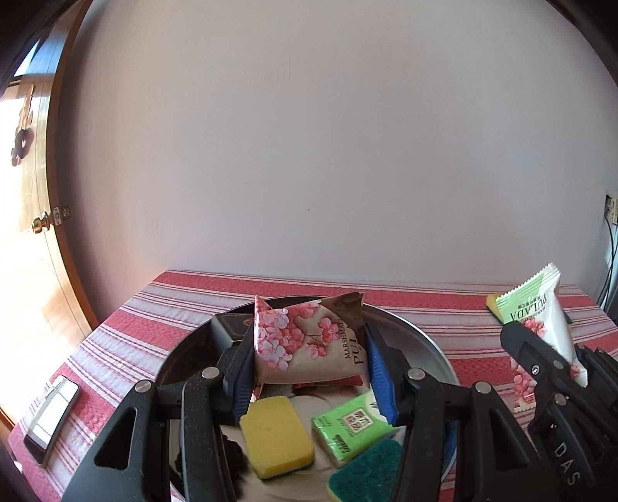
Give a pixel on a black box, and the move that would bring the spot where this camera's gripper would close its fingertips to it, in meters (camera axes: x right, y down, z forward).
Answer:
(228, 328), offset (-0.080, 0.029, 0.091)

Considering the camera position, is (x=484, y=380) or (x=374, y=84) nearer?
(x=484, y=380)

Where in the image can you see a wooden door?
(50, 231)

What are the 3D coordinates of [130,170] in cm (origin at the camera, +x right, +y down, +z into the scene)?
(-44.2, -23.2, 43.4)

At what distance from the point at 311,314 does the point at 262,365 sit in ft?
0.100

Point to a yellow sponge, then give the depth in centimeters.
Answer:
(276,436), 15.5 centimeters

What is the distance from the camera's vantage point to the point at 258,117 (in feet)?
1.178

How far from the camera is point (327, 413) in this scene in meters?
0.178

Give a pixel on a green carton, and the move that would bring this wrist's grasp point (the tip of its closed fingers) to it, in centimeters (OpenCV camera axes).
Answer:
[351, 428], offset (3.5, 10.1, 3.1)

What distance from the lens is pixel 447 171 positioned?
345 mm

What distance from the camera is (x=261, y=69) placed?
12.45 inches

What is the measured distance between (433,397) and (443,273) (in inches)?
16.97

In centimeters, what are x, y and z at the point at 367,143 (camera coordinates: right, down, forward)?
(9.6, -20.1, 35.3)

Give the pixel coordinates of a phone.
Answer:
[52,413]

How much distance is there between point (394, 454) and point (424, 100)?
47.1 centimetres

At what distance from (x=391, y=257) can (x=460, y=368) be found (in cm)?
24.5

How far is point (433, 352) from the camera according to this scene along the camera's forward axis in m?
0.199

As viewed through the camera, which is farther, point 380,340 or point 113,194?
point 113,194

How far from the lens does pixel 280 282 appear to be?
18.63 inches

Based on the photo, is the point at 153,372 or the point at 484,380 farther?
the point at 153,372

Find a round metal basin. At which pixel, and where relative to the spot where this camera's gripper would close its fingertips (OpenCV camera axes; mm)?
[425,348], offset (117, 50, 80)

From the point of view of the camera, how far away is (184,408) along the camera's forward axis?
56 millimetres

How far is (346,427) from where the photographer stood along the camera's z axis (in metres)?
0.164
